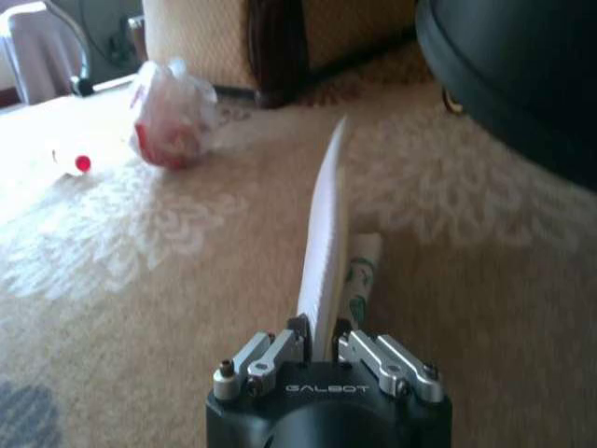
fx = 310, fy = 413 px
How far into the scene is the pink bag @ (173,116), counting from the camera? Answer: Approx. 0.59 meters
Who's farther from the camera here, the surface at (274,151) or the white flat packet @ (328,253)? Answer: The surface at (274,151)
Please tell me the depth of the surface at (241,162) as seen from the camera. Answer: Approx. 0.61 meters
camera to the red cap @ (85,163) distance pls Answer: Approx. 0.71 meters
Which is farther from the spot the photo was taken from, the surface at (297,78) or the surface at (267,282)? Answer: The surface at (297,78)
So how far is the white flat packet @ (328,253) from the pink bag @ (173,116)? Answer: Approx. 0.49 meters
